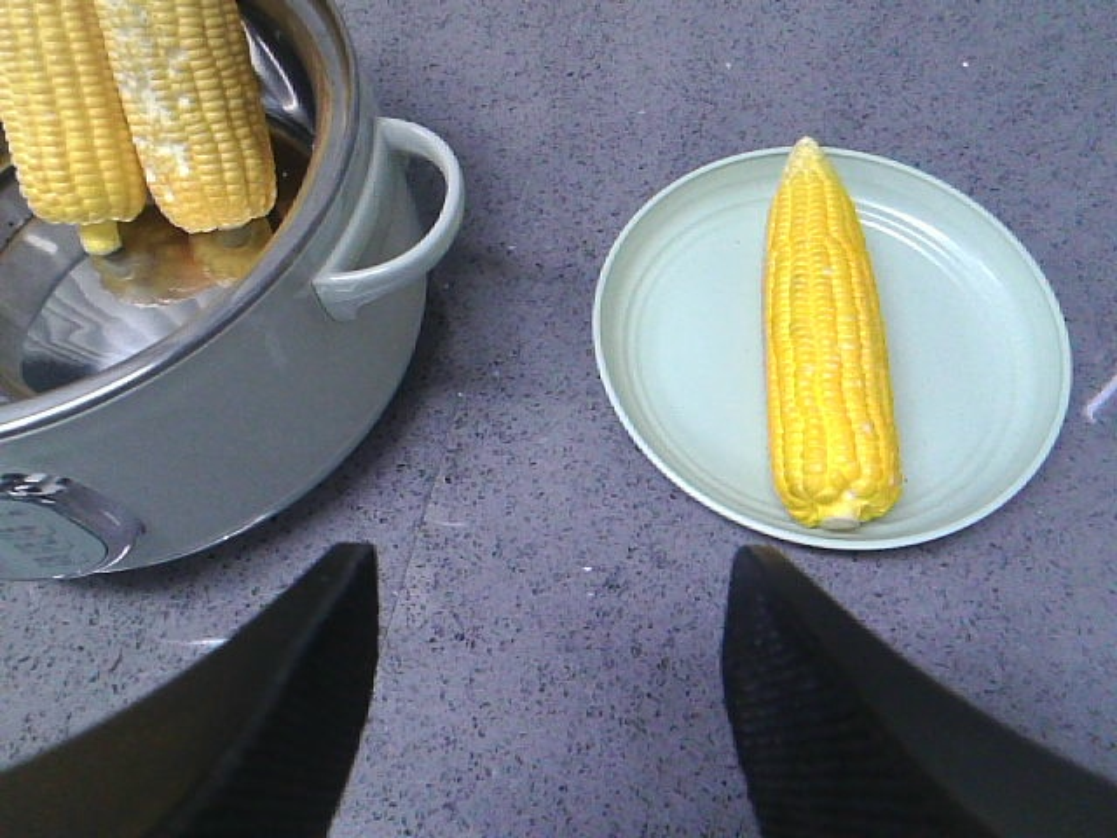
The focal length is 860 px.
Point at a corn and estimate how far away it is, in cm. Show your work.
Pixel: (831, 426)
Endpoints: (767, 338), (883, 328)
Apparent size = √((883 − 767)² + (338 − 328)²) = 116 px
True size ≈ 4.5 cm
Depth = focal length × true size / apparent size = 860 × 4.5 / 116 = 33.4 cm
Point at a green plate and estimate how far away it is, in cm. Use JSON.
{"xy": [979, 348], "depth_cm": 38.0}
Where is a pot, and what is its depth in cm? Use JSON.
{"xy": [168, 419], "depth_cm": 26.6}
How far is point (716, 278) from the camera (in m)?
0.408
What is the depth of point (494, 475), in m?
0.376
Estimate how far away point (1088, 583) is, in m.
0.346
